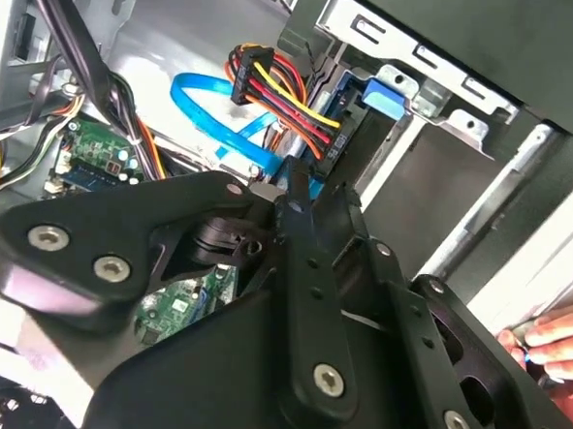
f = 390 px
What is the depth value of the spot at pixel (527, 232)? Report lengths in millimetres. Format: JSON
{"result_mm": 158}
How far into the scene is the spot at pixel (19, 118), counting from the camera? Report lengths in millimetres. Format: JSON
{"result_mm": 228}
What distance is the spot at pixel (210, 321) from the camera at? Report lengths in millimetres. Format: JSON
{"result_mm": 75}
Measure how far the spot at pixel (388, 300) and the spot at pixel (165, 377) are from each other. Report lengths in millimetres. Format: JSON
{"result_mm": 58}
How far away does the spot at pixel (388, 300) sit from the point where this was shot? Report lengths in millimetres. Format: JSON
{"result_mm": 97}
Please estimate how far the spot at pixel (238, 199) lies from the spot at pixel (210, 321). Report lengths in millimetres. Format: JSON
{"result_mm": 43}
